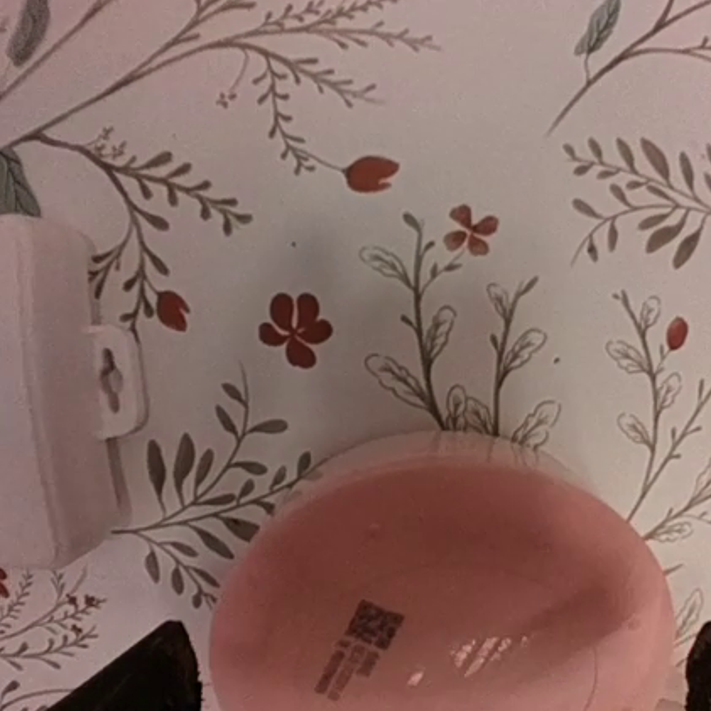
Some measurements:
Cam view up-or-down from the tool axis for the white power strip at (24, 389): up
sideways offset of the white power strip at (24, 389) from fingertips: 3.4 inches left
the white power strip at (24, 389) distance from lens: 3.9 inches
